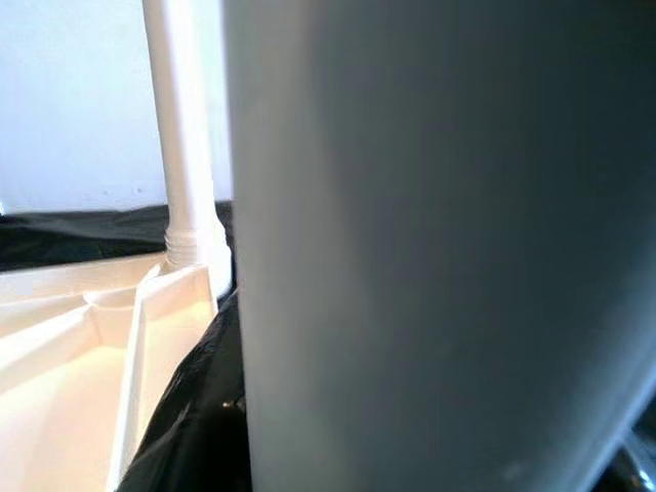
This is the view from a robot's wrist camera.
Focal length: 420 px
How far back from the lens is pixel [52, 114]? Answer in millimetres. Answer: 561 millimetres
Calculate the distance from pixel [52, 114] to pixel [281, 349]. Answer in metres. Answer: 0.648 metres
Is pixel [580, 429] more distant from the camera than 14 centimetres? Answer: no
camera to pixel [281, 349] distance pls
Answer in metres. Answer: 0.065 metres
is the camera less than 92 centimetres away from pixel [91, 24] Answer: yes
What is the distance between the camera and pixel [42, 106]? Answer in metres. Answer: 0.556 metres
